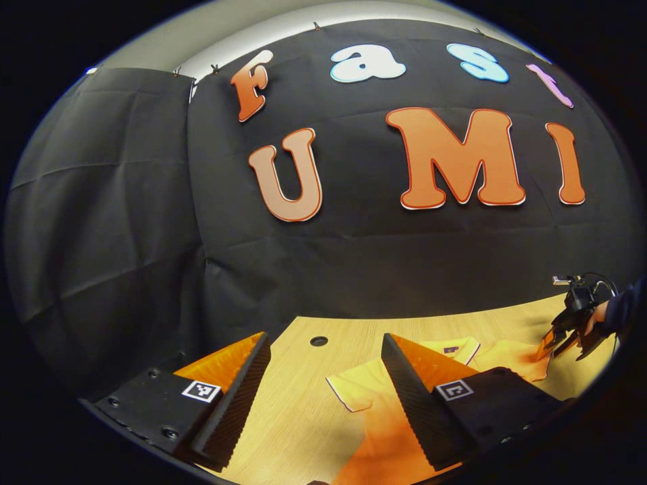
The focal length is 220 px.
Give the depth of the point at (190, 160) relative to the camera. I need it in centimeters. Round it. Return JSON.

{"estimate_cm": 74}

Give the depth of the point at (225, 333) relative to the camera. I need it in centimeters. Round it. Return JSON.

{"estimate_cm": 73}

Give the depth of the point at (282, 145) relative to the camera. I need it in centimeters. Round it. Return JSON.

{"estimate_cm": 61}

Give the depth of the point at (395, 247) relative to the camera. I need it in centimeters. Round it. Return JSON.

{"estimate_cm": 58}

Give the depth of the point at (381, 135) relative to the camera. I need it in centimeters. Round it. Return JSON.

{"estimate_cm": 51}

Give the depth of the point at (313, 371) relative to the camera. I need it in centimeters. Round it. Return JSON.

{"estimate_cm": 45}

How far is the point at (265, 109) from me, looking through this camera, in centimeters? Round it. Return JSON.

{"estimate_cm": 59}

